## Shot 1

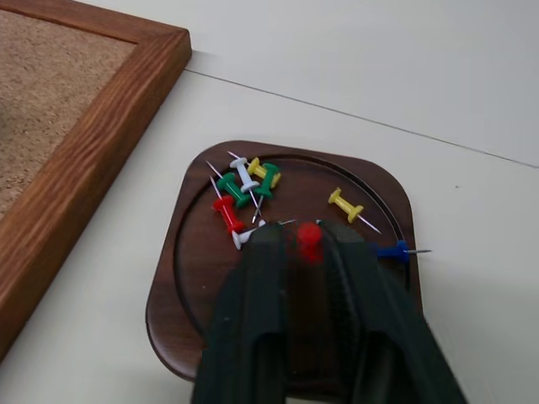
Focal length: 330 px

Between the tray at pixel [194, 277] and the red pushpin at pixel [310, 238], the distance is 4.3 cm.
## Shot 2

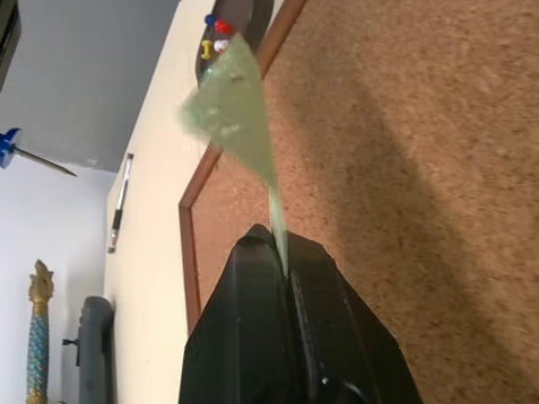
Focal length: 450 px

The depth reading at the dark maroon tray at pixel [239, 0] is 28.8 cm.
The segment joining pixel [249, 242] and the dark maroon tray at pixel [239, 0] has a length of 24.5 cm.
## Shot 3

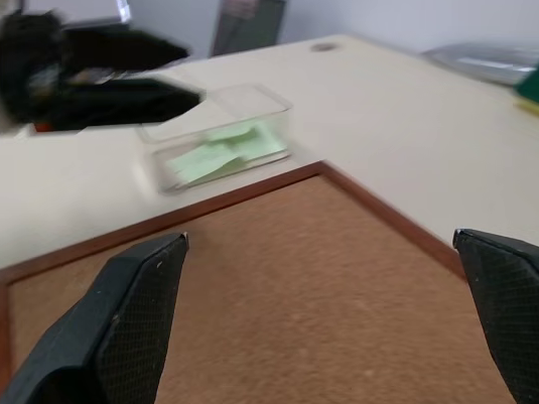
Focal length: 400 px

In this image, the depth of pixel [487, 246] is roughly 8.7 cm.
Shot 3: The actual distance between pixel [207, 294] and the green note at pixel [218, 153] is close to 19.6 cm.
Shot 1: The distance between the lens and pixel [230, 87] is 17.3 cm.
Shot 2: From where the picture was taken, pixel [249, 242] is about 8.6 cm away.
